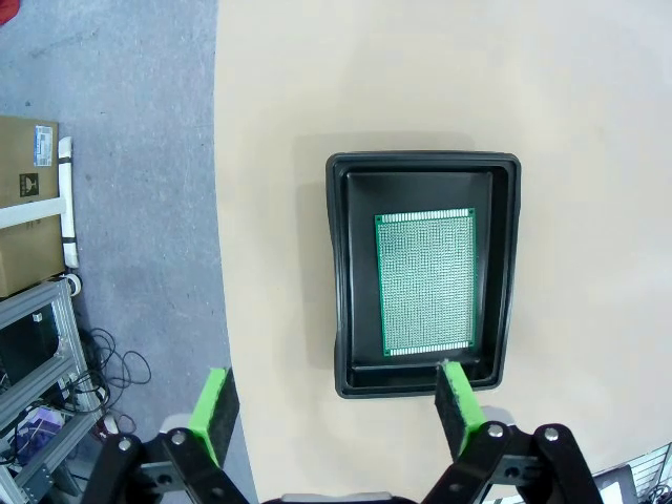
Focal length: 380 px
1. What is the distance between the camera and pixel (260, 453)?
I'd say 34.4 cm.
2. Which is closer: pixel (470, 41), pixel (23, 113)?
Pixel (470, 41) is closest.
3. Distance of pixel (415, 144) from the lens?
I'd estimate 27.4 cm.
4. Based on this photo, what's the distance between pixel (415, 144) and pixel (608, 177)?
Estimated: 18.6 cm.
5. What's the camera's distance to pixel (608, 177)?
Depth: 27.4 cm.
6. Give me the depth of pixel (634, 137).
Estimated at 26.4 cm.
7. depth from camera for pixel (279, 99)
Its depth is about 26.9 cm.
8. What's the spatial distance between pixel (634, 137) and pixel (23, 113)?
Around 180.0 cm.
